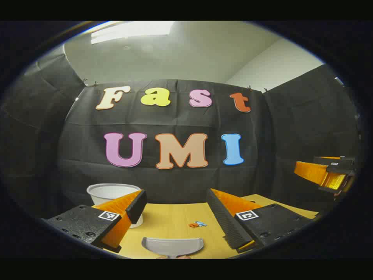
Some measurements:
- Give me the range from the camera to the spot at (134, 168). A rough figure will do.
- ~65 cm
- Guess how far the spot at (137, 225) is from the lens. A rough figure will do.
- ~33 cm
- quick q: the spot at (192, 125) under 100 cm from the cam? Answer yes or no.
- Yes
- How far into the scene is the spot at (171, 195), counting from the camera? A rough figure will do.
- ~64 cm
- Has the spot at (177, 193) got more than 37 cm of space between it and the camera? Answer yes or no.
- Yes
